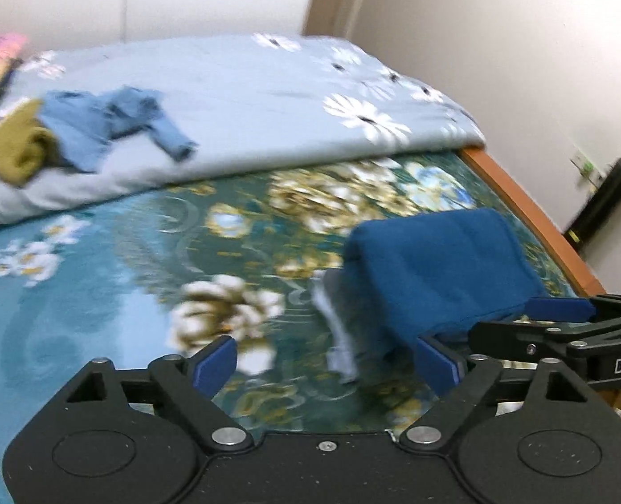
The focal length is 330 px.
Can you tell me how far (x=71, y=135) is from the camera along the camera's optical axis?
502mm

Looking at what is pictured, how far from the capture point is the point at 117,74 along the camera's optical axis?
850mm

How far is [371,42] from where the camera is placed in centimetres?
267.5

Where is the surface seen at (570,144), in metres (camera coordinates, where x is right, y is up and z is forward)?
(1.422, 0.614, 1.353)

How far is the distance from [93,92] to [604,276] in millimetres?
2273

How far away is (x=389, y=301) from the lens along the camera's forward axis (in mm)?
315

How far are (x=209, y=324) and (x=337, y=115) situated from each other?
1.947ft

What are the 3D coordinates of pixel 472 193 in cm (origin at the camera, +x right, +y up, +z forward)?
(41.4, 15.4, 77.6)

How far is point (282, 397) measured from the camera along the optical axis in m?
0.382

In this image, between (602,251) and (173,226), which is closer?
(173,226)

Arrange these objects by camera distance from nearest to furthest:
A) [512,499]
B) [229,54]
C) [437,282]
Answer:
[512,499] < [437,282] < [229,54]

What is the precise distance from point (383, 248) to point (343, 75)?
92.3cm

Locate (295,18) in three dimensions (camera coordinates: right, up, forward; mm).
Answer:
(-110, 1362, 1590)

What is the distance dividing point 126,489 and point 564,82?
2144 millimetres

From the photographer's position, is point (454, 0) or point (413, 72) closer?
point (454, 0)

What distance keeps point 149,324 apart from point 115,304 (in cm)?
6.7

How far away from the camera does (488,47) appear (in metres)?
1.653

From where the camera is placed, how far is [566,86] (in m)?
1.269

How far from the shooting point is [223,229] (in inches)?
21.57

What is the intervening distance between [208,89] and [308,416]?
0.813 metres

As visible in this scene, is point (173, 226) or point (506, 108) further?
point (506, 108)

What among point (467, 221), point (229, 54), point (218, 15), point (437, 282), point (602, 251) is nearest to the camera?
point (437, 282)

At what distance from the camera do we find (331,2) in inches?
108.65
